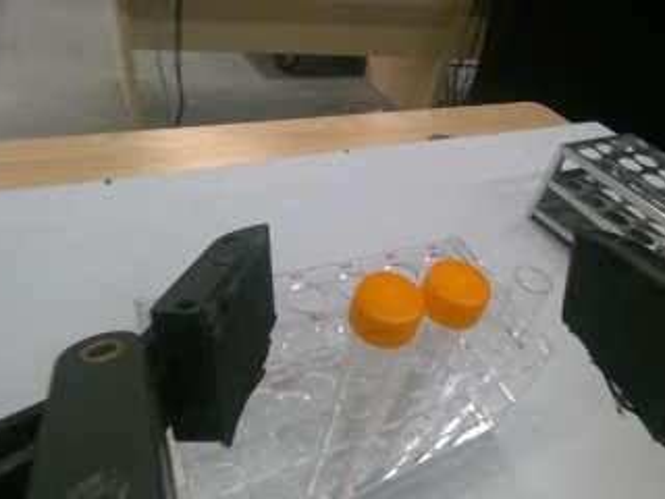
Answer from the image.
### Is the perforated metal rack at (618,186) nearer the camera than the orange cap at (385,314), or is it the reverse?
The orange cap.

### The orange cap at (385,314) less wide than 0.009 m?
No.

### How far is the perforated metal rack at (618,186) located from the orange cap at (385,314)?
0.275 m.

